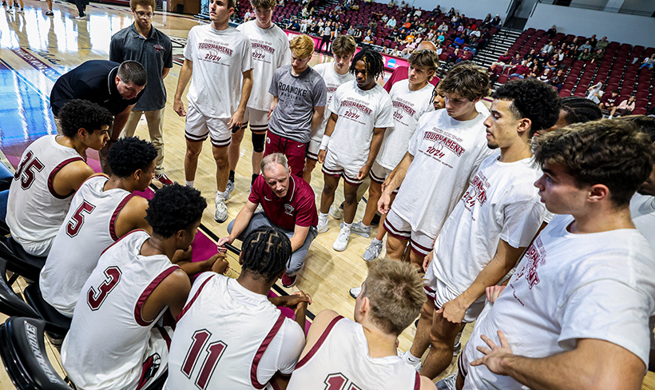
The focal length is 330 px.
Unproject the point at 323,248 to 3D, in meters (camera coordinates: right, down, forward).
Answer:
(-0.04, 0.56, 3.51)

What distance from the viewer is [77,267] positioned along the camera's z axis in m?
1.75

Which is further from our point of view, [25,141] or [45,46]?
[45,46]

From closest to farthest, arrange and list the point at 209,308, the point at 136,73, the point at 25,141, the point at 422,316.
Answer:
the point at 209,308 → the point at 422,316 → the point at 136,73 → the point at 25,141

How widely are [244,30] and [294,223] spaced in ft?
7.55

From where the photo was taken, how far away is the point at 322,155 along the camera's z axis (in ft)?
11.7

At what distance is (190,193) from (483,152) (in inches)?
71.9

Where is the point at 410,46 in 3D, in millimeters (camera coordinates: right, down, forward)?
(3664, -6559, 14483)

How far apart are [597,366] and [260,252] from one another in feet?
3.90

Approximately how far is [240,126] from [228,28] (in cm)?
100

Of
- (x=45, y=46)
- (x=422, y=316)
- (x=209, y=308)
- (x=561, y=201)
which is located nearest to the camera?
(x=561, y=201)

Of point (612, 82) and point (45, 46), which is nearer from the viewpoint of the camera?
point (45, 46)

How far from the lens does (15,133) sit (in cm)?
449

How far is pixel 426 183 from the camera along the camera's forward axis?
2.36 meters

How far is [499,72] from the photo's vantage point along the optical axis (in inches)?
513

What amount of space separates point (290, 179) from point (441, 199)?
1159mm

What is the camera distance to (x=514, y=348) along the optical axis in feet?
4.02

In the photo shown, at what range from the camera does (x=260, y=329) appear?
4.29 ft

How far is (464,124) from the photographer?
7.22 feet

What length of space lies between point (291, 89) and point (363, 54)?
2.59 feet

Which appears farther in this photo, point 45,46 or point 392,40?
point 392,40

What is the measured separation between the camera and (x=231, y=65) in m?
3.32

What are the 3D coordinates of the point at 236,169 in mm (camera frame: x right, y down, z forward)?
(-1289, -360, 4720)
